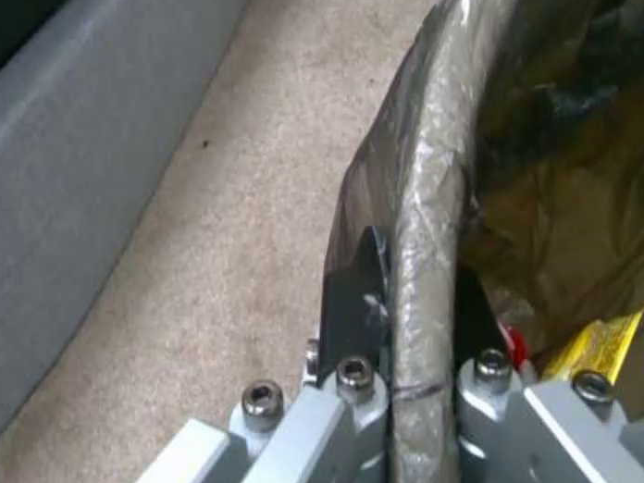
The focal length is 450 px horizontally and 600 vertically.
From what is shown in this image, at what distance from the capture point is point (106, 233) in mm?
493

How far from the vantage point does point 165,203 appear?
1.833ft

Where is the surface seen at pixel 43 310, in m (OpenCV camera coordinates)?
(-0.262, 0.049, 0.430)

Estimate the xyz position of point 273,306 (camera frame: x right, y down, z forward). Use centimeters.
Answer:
(-4.8, 5.0, 46.1)

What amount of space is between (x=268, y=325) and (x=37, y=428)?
0.224 m

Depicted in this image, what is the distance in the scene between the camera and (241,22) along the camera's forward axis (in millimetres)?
743

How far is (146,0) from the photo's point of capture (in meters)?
0.509

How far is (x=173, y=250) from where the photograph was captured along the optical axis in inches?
20.38

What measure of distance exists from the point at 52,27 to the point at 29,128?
8.1 centimetres

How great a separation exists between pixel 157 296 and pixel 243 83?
0.286 m

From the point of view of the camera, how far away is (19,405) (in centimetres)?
43.0

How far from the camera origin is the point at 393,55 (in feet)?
2.149

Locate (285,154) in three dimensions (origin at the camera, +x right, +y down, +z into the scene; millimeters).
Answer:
(-45, -83, 581)

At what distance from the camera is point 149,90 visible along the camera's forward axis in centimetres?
53.1

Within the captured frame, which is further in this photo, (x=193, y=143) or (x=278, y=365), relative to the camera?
(x=193, y=143)

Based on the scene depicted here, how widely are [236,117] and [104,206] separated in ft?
0.676

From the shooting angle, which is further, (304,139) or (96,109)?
(304,139)

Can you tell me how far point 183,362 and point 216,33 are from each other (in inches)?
15.33

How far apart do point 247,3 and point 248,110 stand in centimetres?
21.4

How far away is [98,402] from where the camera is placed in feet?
1.384
